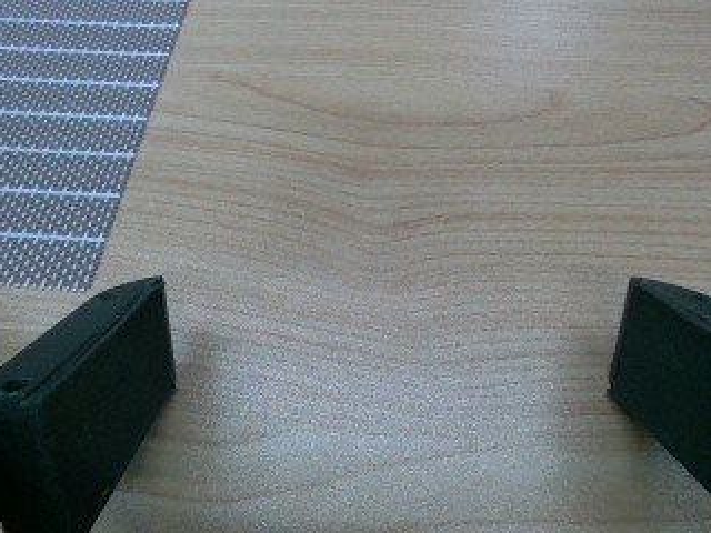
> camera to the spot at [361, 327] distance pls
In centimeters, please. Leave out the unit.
10.3
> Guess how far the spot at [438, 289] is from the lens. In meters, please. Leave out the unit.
0.107
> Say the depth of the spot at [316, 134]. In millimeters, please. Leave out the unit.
127
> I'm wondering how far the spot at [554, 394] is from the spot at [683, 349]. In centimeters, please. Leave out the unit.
3.2
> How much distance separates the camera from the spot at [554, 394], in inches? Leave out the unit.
3.8
